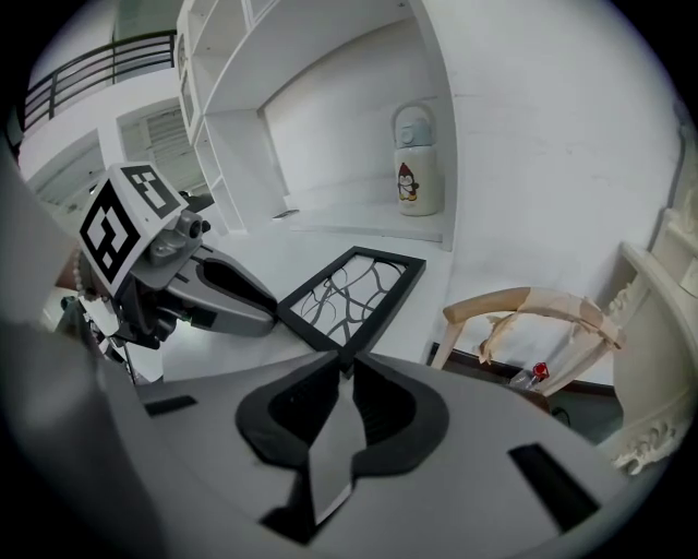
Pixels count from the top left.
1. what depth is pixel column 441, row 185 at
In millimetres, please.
approximately 274 millimetres
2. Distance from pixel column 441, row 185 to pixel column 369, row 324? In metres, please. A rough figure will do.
approximately 0.30 metres
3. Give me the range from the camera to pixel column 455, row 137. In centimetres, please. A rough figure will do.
approximately 13 centimetres
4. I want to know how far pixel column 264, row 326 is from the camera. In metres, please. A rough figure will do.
approximately 0.14 metres
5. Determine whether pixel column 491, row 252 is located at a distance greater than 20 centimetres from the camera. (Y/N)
Y
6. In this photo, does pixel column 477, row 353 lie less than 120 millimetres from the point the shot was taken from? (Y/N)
N
